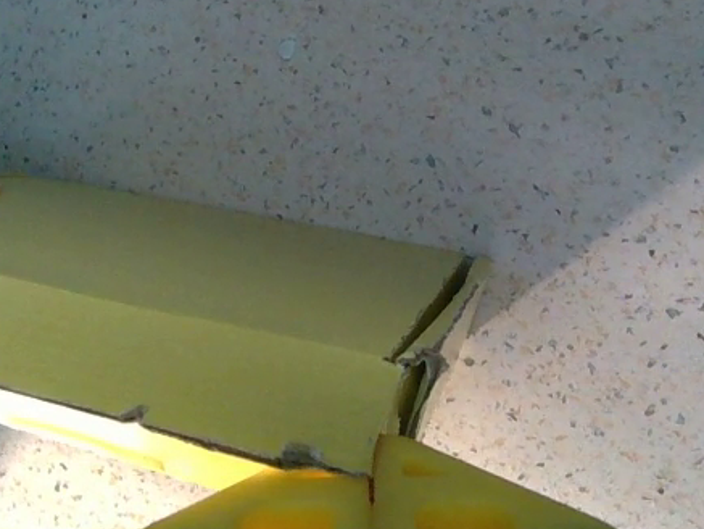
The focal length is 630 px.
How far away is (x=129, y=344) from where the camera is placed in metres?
0.111

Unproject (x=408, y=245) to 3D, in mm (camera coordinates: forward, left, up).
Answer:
(229, -20, 7)

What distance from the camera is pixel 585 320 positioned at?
218 millimetres

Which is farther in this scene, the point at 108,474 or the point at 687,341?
the point at 108,474

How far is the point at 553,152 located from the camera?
0.217 meters

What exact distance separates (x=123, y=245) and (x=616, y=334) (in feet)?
0.530

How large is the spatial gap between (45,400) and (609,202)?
0.597 ft

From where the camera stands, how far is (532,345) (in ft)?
0.736

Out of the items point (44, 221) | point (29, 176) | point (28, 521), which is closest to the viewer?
point (44, 221)

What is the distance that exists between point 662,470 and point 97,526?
23.6cm

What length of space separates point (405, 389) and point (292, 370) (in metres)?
0.019

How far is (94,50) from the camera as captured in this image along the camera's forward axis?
270 millimetres

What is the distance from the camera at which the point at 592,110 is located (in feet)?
0.697

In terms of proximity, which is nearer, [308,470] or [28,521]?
[308,470]

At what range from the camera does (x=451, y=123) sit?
0.744ft

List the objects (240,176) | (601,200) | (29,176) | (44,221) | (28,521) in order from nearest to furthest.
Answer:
(44,221) → (601,200) → (240,176) → (29,176) → (28,521)

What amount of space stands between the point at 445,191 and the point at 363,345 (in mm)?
127

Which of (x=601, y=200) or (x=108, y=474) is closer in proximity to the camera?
(x=601, y=200)

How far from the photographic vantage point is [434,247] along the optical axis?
231 mm

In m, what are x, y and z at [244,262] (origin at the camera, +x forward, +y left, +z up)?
(0.169, 0.029, 0.001)

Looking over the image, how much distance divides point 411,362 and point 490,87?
0.141 meters

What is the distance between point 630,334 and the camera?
0.703 ft

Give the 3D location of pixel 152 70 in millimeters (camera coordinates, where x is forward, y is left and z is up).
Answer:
(262, 84, 82)
